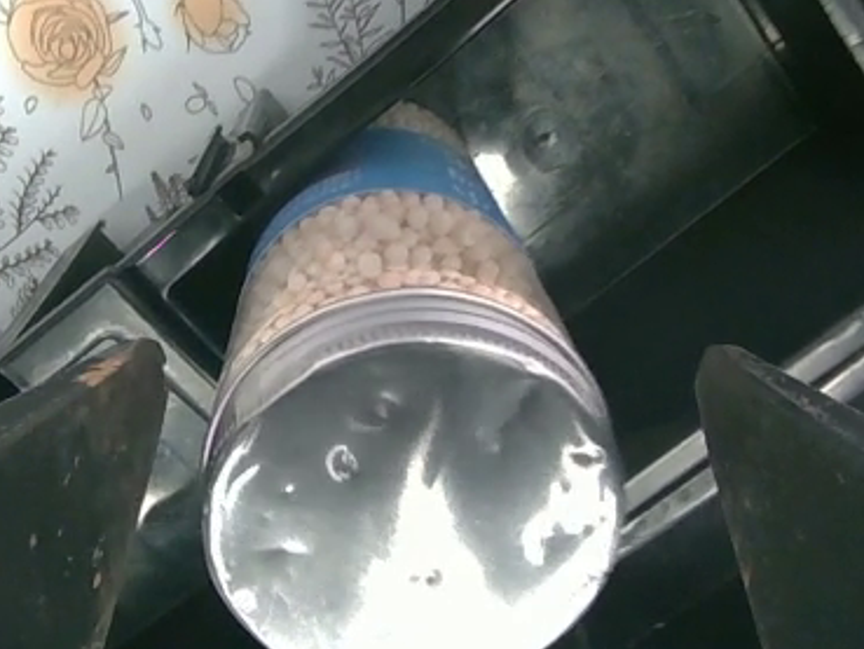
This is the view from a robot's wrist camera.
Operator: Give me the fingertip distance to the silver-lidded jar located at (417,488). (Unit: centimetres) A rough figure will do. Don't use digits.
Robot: three centimetres
